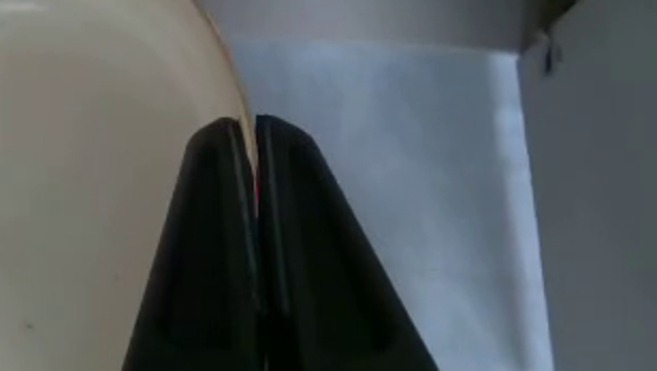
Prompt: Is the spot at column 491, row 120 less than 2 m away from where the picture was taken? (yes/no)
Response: Yes

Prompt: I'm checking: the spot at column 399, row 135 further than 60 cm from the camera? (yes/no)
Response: Yes

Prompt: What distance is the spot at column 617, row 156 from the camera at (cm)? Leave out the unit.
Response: 46.4

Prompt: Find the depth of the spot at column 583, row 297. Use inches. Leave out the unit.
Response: 21.6

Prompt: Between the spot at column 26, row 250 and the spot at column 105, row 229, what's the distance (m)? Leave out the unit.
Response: 0.021

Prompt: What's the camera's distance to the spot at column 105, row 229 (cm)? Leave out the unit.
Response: 15.3

